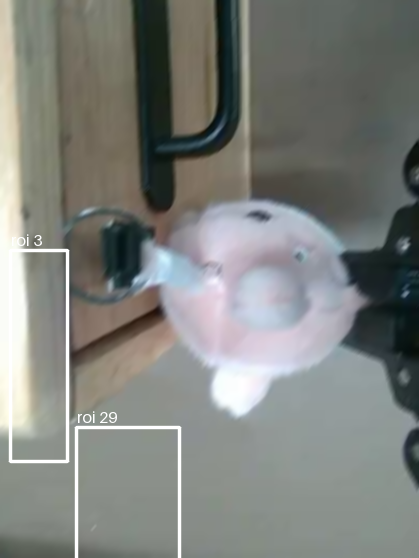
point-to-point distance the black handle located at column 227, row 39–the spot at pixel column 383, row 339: 113 millimetres
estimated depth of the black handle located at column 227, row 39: 141 millimetres
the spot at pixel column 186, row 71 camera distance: 197 millimetres
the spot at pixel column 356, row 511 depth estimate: 412 millimetres
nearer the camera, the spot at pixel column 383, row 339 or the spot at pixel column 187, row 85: the spot at pixel column 383, row 339
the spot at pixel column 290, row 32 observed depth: 376 millimetres
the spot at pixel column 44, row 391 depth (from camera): 93 millimetres
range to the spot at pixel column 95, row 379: 114 millimetres
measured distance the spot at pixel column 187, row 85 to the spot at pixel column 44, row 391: 162 millimetres
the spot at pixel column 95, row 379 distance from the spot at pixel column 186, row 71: 154 millimetres
